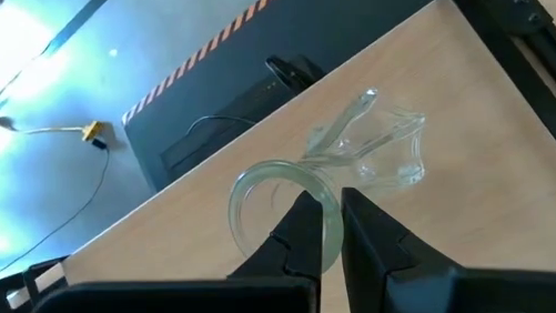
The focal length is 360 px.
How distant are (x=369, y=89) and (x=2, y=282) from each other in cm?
68.7

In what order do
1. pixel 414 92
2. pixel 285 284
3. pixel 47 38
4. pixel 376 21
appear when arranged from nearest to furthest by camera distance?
1. pixel 285 284
2. pixel 414 92
3. pixel 376 21
4. pixel 47 38

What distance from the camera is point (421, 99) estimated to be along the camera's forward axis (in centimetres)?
21.9

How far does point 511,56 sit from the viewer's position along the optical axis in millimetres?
171

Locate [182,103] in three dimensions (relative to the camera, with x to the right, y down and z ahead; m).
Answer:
(-0.398, -0.222, 1.525)

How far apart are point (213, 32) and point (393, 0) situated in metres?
0.729

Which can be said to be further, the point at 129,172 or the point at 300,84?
the point at 129,172

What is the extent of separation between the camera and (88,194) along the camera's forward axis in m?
1.812

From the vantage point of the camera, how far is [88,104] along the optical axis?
1.808 metres

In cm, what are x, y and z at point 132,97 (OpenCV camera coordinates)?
(-66.8, -27.5, 168.3)

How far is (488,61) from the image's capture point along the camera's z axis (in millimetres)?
202

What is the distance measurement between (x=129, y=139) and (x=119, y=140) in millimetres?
73

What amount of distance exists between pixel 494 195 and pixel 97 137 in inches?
73.71

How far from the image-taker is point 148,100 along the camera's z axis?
63.52 inches

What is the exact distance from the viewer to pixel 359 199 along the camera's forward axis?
0.096 m

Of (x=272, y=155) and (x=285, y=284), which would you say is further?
(x=272, y=155)

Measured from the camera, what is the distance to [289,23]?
4.300ft

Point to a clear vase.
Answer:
[361, 154]
